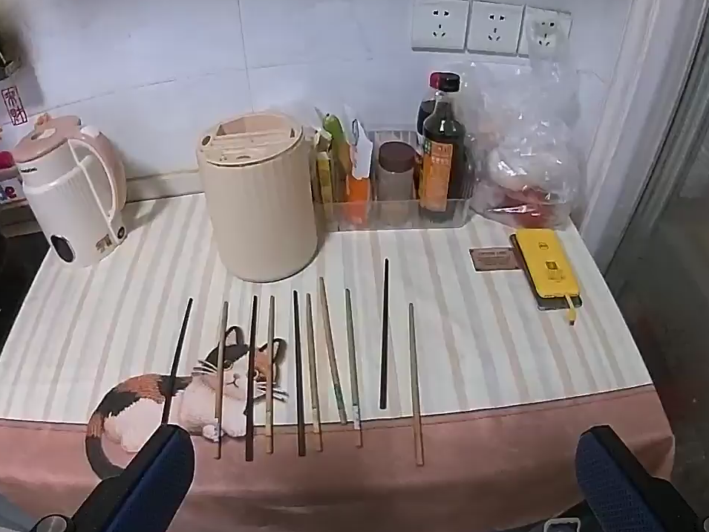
(1) will need to grip the beige utensil holder, how wide is it
Solution: Around 14.5 cm
(2) Where along the depth axis is the black chopstick at [249, 451], counting from the camera?
Solution: Around 50.2 cm
